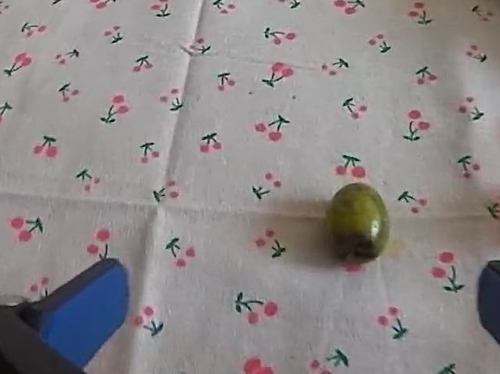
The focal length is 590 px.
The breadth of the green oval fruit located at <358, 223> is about 1.0 inches.
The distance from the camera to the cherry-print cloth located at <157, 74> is 12.2 inches.
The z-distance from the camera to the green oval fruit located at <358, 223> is 9.2 inches.
